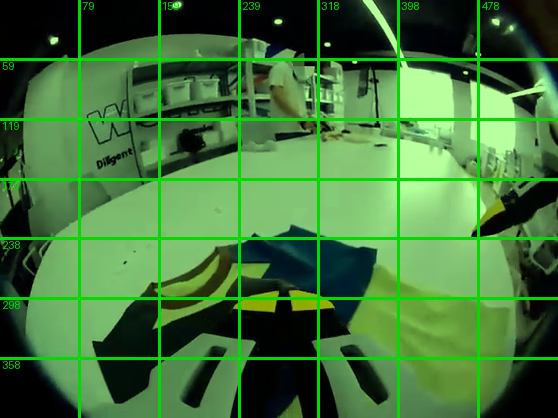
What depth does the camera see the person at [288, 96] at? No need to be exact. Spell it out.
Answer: one thousand two hundred sixty-six millimetres
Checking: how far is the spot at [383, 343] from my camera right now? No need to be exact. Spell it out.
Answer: one hundred nineteen millimetres
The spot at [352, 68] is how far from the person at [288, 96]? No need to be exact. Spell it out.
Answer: four thousand seven hundred seventy millimetres
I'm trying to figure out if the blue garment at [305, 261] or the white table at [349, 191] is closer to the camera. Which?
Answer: the blue garment
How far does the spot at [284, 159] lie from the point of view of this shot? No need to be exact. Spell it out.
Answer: seven hundred thirty-six millimetres
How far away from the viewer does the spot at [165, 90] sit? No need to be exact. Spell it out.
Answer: one thousand three hundred forty-seven millimetres
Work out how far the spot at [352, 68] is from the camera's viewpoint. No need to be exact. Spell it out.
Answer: four thousand fifty-one millimetres
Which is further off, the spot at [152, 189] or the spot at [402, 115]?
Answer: the spot at [402, 115]
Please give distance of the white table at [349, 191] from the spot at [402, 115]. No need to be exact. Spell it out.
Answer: five thousand two hundred seventy-seven millimetres
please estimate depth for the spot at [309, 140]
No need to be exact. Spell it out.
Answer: one thousand two hundred twenty-six millimetres
